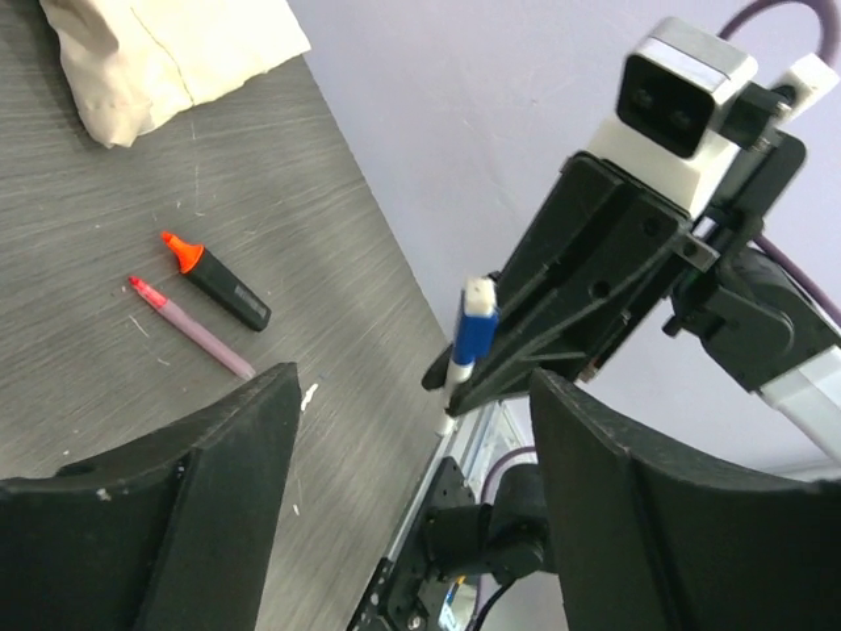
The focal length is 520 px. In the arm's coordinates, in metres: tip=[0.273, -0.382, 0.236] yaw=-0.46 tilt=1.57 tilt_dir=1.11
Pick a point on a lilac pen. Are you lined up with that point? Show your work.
Lilac pen: at (171, 312)
Where the gripper would land if lowered vertically: (38, 513)
Error right in the image ≈ 0.017 m
Error up in the image ≈ 0.131 m
Image right, in the arm's axes = (cos(yaw), sin(yaw)) = (cos(-0.46), sin(-0.46)) = (0.896, -0.444)
Image up, in the arm's axes = (-sin(yaw), cos(yaw)) = (0.444, 0.896)
Move = error right * image right + error up * image up = 0.017 * (0.896, -0.444) + 0.131 * (0.444, 0.896) = (0.073, 0.110) m
Target = tip + move = (0.273, -0.382) + (0.073, 0.110) = (0.346, -0.272) m
Distance to move = sqrt(0.073^2 + 0.110^2) = 0.132 m
Lined up (within 0.02 m)? 0.132 >= 0.02, so no
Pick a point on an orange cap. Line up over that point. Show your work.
Orange cap: at (188, 253)
Where the gripper would land if lowered vertically: (38, 513)
Error right in the image ≈ 0.009 m
Error up in the image ≈ 0.175 m
Image right, in the arm's axes = (cos(yaw), sin(yaw)) = (cos(-0.46), sin(-0.46)) = (0.896, -0.444)
Image up, in the arm's axes = (-sin(yaw), cos(yaw)) = (0.444, 0.896)
Move = error right * image right + error up * image up = 0.009 * (0.896, -0.444) + 0.175 * (0.444, 0.896) = (0.086, 0.153) m
Target = tip + move = (0.273, -0.382) + (0.086, 0.153) = (0.359, -0.229) m
Distance to move = sqrt(0.086^2 + 0.153^2) = 0.176 m
Lined up before the move (within 0.02 m)? 0.176 >= 0.02, so no
